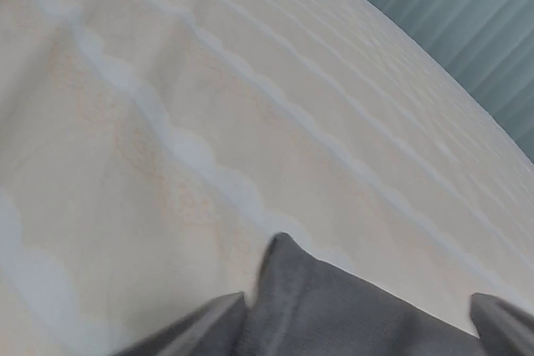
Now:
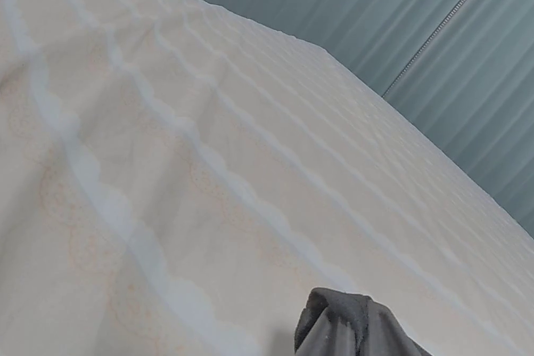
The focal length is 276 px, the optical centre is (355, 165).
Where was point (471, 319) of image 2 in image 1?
[463, 205]
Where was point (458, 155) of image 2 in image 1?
[458, 72]
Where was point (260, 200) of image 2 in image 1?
[257, 74]
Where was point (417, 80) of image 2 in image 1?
out of view
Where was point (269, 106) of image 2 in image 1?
[263, 2]
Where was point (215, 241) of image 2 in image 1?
[215, 102]
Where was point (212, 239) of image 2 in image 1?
[212, 100]
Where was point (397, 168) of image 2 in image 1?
[394, 69]
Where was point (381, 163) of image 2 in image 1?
[377, 62]
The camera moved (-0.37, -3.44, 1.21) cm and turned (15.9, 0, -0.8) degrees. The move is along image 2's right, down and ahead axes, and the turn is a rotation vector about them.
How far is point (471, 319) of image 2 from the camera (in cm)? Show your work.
Same point in image 1: (463, 205)
Lens distortion: too large to triangulate
Estimated depth ≈ 23.0 cm
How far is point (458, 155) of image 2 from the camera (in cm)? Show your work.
Same point in image 1: (458, 72)
Lens distortion: too large to triangulate
Estimated depth ≈ 136.6 cm
